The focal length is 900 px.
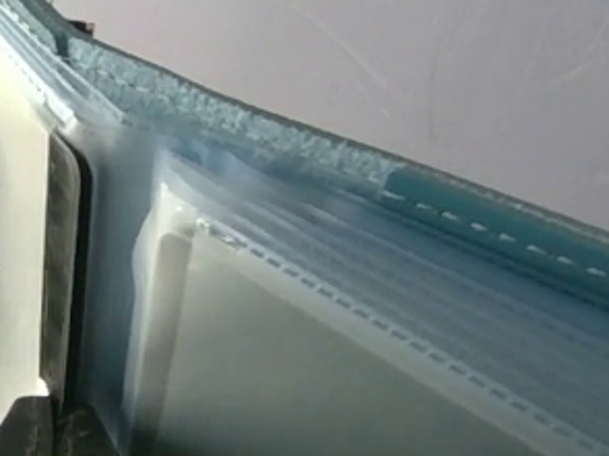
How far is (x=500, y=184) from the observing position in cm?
59.4

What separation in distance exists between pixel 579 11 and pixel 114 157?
497 mm

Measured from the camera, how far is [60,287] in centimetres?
12.6

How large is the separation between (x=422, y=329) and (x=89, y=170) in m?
0.05

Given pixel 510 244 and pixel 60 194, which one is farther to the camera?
pixel 60 194

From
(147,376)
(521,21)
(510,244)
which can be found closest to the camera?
(510,244)

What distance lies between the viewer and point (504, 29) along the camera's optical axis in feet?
1.88

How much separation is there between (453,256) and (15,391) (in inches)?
3.34

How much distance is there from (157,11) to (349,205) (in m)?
0.50

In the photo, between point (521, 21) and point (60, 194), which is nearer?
point (60, 194)

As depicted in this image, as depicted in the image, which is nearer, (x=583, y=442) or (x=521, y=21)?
(x=583, y=442)

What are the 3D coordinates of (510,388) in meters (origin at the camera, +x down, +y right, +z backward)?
(0.017, 0.021, -0.102)

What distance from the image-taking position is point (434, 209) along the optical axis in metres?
0.10

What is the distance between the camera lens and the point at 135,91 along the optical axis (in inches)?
4.37

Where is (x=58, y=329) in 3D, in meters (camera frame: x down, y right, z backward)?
(0.015, -0.036, -0.128)

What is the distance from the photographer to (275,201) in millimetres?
106

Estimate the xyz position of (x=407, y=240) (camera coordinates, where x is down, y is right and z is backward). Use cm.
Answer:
(0.2, 1.1, -10.5)

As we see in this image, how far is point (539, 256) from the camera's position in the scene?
0.324 ft

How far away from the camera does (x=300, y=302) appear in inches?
4.20

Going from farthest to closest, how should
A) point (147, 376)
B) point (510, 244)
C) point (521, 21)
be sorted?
1. point (521, 21)
2. point (147, 376)
3. point (510, 244)

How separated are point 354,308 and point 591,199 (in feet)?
1.69

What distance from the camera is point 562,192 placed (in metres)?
0.59

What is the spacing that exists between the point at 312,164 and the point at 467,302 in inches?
0.88
